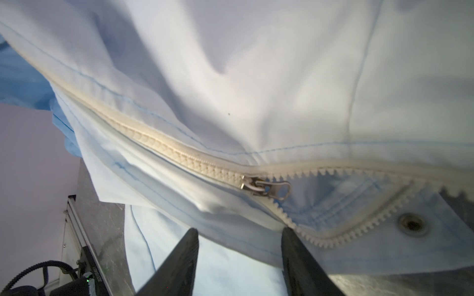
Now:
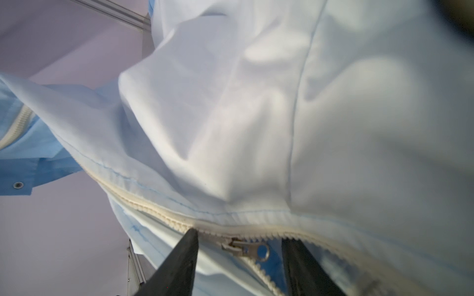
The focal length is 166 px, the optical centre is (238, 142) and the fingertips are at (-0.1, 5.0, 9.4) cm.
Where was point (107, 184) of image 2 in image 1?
[87, 99]
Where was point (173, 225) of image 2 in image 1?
[183, 160]
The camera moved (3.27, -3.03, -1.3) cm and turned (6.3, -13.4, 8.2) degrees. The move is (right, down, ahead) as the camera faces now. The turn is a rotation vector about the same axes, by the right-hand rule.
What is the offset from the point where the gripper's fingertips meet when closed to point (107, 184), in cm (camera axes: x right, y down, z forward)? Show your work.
In image 1: (87, 99)
Lens distortion: small, but non-square pixels can throw off triangulation
Depth ≈ 10.9 cm
Right of the camera ≈ -8.6 cm
Down from the camera ≈ 2.6 cm
Offset = (right, down, depth) - fingertips = (-8.6, 2.6, 10.9) - (-0.1, 5.0, 9.4) = (-8.5, -2.4, 1.5) cm
Between the fingers? no
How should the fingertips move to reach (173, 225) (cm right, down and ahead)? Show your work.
In image 1: (183, 160)
Lens distortion: small
With the camera's turn undone = (183, 160) rotated by (-6.3, 13.4, -8.2) degrees = (227, 182)
Shift in x = 227 - 173 = 54 px
Pixels from centre = 227 - 238 = -11 px
Depth = (focal length · move right - pixels from centre · move ahead) / shift = (166 · 3.27 - (-11) · (-1.3)) / 54 = (542.82 - 14.3) / 54 = 528.52 / 54 = 9.8 cm
Right of the camera ≈ -3.8 cm
Down from the camera ≈ 4.6 cm
Offset = (right, down, depth) - fingertips = (-3.8, 4.6, 9.8) - (-0.1, 5.0, 9.4) = (-3.7, -0.4, 0.4) cm
Between the fingers? maybe
